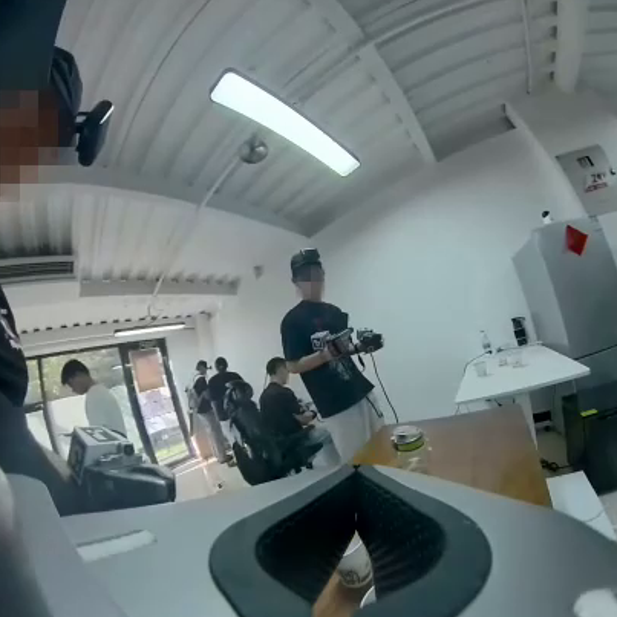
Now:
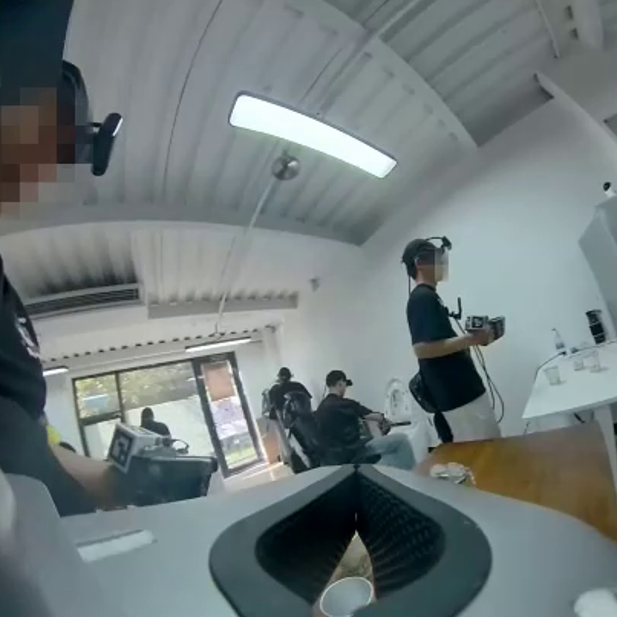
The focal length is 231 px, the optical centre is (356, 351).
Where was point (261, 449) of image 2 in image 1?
[192, 444]
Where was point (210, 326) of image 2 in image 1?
[142, 309]
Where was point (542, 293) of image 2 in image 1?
[475, 299]
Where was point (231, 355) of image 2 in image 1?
[162, 342]
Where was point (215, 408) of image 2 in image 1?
[143, 399]
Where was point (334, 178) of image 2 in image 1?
[296, 168]
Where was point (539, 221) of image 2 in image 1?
[479, 236]
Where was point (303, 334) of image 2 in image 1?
[240, 323]
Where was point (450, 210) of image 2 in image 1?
[401, 215]
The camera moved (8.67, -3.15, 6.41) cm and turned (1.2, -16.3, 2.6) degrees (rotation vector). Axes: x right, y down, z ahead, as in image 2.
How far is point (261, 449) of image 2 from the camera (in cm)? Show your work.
Match in image 1: (192, 444)
Lens distortion: too large to triangulate
Depth ≈ 462.8 cm
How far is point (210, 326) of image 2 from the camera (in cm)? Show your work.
Match in image 1: (142, 309)
Lens distortion: too large to triangulate
Depth ≈ 402.8 cm
